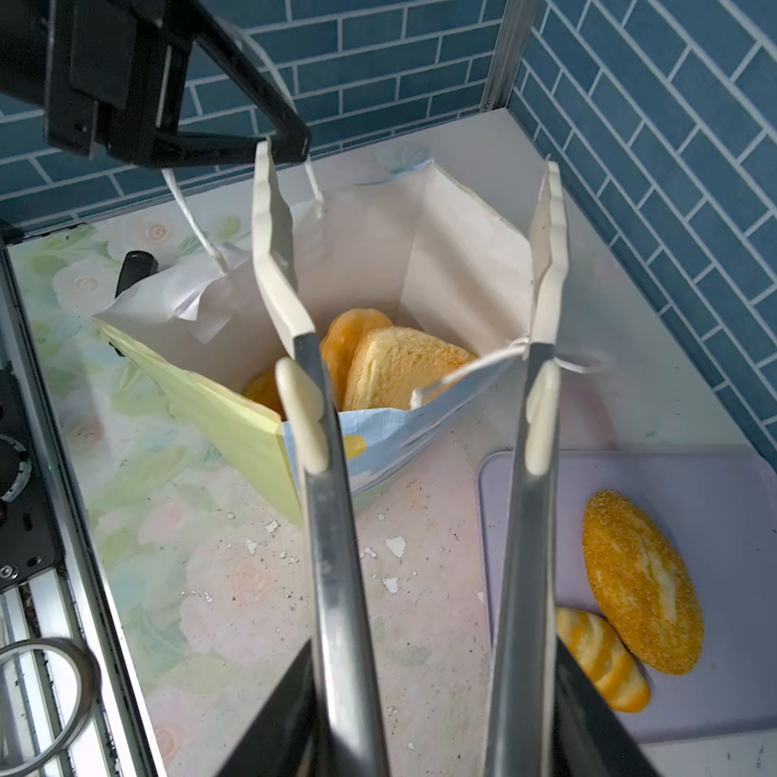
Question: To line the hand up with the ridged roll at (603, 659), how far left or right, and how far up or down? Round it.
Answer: 17 centimeters to the right and 29 centimeters down

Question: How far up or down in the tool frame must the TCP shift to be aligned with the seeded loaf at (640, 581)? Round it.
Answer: 24 centimeters down

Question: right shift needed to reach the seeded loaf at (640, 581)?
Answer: yes

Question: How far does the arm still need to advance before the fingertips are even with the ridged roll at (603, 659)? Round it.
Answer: 20 centimeters

